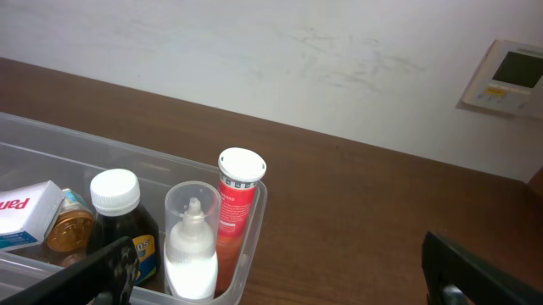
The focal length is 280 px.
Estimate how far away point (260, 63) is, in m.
0.58
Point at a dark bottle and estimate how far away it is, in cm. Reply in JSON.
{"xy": [125, 219], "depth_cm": 19.9}
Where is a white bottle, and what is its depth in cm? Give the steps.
Position in the image: (191, 266)
Endpoints: (165, 251), (215, 247)
Size in pixels = √((215 − 165)² + (251 − 247)²) = 50 px
Physical size ≈ 3.0 cm
Distance from the camera = focal length × physical size / size in pixels = 280 × 3.0 / 50 = 16.8 cm
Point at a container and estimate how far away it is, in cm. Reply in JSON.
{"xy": [55, 153], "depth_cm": 27.0}
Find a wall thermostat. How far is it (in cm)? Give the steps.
Position in the image: (504, 90)
Endpoints: (501, 111), (516, 42)
Size in pixels = √((516 − 501)² + (111 − 42)²) = 71 px
Physical size ≈ 12.6 cm
Distance from the camera = focal length × physical size / size in pixels = 280 × 12.6 / 71 = 49.7 cm
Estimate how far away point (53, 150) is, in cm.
26.9
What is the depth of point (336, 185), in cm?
45.4
